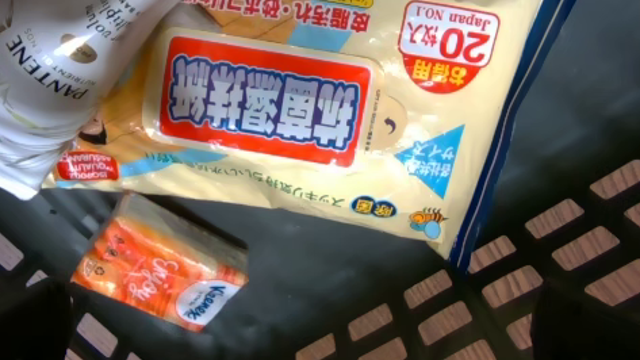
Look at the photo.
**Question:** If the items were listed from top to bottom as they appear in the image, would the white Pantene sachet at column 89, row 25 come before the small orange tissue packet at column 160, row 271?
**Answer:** Yes

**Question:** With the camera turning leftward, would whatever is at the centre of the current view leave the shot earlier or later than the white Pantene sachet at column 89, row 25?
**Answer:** Earlier

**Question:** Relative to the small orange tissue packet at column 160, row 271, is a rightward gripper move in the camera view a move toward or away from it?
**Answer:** Away from

